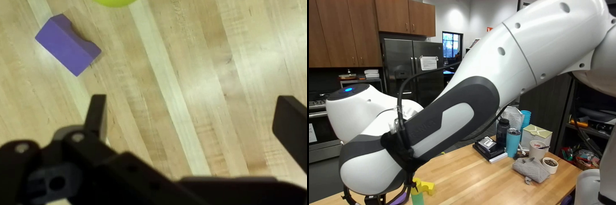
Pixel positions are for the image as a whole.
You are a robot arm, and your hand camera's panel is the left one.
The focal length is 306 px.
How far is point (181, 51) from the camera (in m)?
0.408
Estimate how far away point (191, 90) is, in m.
0.423
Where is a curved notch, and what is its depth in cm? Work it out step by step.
Position in the image: (66, 44)
Endpoints: (45, 23), (89, 64)
Apparent span = sqrt((89 - 45)^2 + (64 - 23)^2) = 60 px
Physical span: about 7.6 cm
Depth = focal length * physical span / apparent span = 306 * 7.6 / 60 = 38.8 cm
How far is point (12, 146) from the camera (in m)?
0.104
